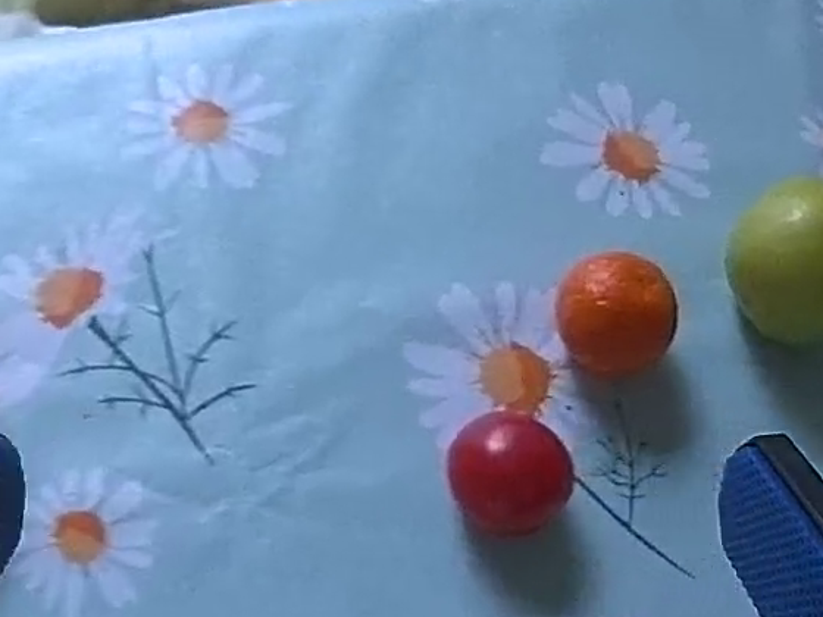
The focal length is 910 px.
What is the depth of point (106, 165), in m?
0.286
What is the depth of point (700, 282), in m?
0.281
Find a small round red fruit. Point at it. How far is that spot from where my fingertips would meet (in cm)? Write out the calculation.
Where the fingertips would meet: pixel (375, 423), depth ≈ 13.1 cm
Small round red fruit: pixel (509, 464), depth ≈ 21.6 cm
Ahead = object depth - fingertip depth = 21.6 - 13.1 = 8.5 cm
Right of the fingertips ≈ 3.3 cm
Down from the fingertips ≈ 3.4 cm
Straight-line distance = √(ahead² + right² + down²) = √(8.5² + 3.3² + 3.4²) = 9.7 cm
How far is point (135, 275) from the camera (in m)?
0.264
